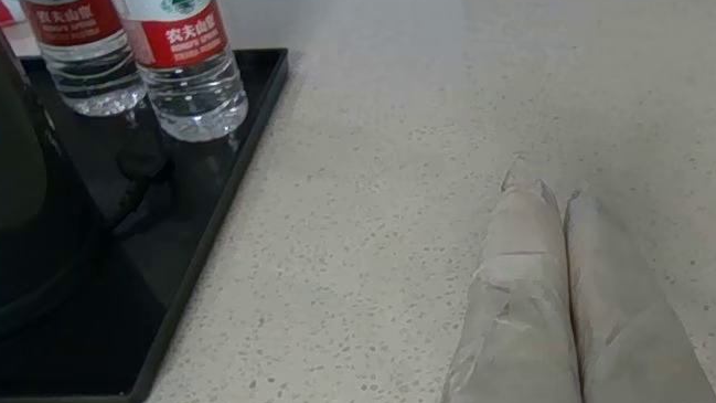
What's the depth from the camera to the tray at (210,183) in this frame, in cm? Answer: 48.9 cm
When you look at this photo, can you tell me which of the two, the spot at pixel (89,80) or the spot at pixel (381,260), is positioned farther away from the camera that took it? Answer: The spot at pixel (89,80)
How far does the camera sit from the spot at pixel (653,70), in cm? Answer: 51.3 cm
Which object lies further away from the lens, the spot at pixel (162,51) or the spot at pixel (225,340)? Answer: The spot at pixel (162,51)
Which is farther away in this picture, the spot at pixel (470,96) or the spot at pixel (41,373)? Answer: The spot at pixel (470,96)
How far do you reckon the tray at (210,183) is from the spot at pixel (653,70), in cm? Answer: 32.9 cm
